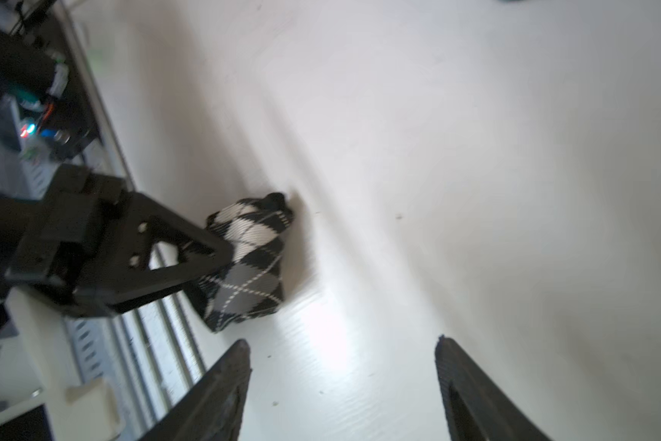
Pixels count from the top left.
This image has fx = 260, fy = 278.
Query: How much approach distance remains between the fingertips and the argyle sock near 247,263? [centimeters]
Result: 8.9 centimeters
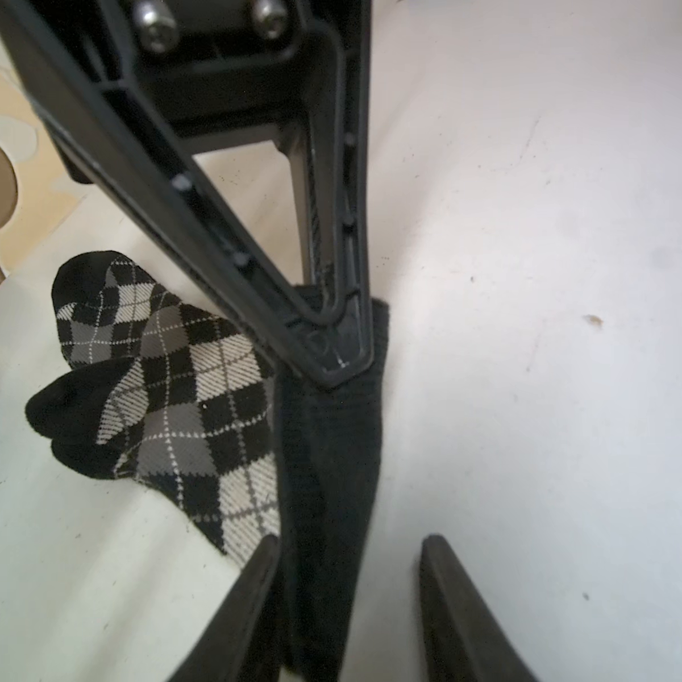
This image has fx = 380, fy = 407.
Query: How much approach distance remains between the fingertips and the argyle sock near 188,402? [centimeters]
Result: 7.6 centimeters
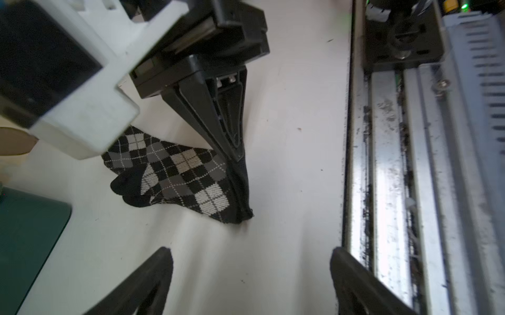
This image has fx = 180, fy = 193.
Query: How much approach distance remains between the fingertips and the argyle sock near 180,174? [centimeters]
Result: 13.8 centimeters
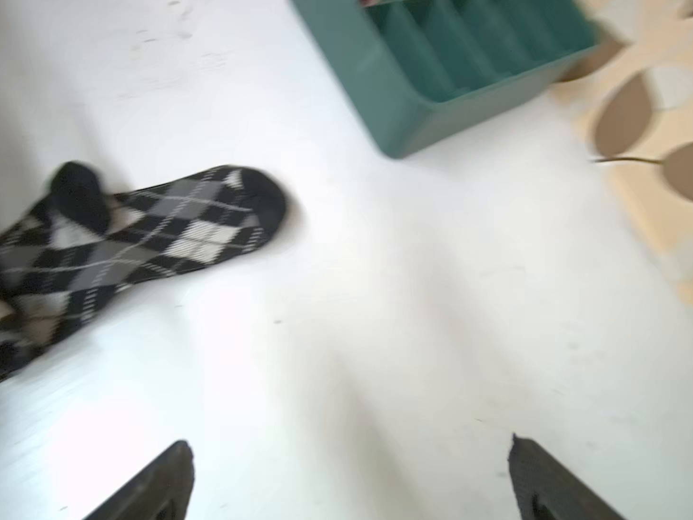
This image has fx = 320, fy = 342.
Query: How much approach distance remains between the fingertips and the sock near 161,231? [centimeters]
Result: 16.9 centimeters
